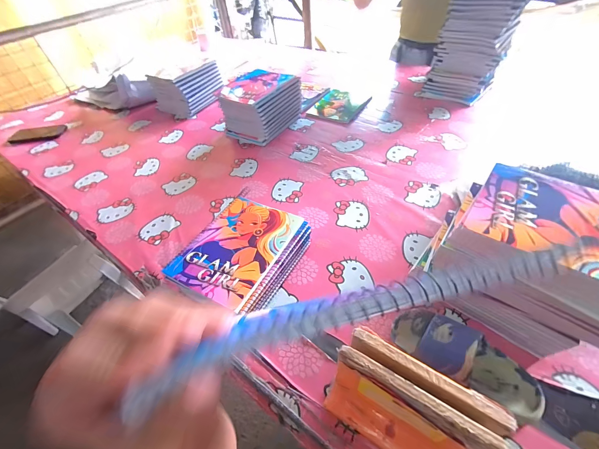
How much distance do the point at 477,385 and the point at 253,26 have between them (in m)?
2.252

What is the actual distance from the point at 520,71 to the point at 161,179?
1699mm

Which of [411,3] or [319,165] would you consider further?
[411,3]

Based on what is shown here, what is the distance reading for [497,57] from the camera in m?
0.783

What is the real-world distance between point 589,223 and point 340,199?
0.389 meters

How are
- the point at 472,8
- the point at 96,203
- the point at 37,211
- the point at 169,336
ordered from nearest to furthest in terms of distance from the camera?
the point at 169,336, the point at 96,203, the point at 472,8, the point at 37,211

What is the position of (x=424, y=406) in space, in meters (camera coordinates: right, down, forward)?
(0.117, 0.171, 0.262)

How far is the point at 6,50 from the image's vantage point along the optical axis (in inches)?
41.47

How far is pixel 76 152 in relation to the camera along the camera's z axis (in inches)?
33.51

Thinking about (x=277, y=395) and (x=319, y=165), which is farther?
(x=319, y=165)

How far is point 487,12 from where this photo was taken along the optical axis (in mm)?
731

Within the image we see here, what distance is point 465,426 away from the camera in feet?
0.809

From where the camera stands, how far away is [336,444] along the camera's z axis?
329 mm

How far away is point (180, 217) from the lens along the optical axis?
2.026ft

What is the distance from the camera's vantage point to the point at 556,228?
31.5 centimetres

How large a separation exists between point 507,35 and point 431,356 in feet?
2.897

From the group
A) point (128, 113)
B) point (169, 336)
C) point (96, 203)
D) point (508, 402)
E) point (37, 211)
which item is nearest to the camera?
point (169, 336)

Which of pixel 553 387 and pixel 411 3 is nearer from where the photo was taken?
pixel 553 387

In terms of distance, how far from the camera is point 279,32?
2.107 metres

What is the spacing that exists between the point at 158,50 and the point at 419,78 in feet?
4.133

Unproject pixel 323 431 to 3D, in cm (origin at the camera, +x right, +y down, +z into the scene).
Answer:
(2.9, 25.2, 33.8)

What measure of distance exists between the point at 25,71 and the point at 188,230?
1.219 meters

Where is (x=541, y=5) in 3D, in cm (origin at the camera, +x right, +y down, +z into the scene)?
(108.8, -98.6, 124.8)
